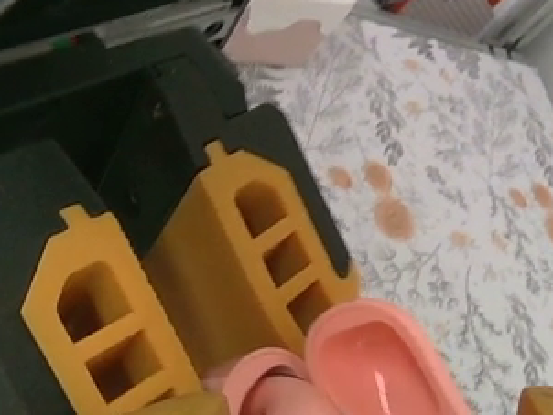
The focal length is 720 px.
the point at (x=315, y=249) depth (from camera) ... 5.8 inches
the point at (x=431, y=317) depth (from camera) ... 21.6 inches
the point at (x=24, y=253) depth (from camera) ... 4.5 inches
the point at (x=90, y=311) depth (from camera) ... 5.0 inches
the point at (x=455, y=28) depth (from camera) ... 33.9 inches
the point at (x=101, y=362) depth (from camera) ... 4.8 inches
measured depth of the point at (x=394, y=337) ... 5.1 inches
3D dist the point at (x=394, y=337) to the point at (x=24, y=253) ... 2.5 inches
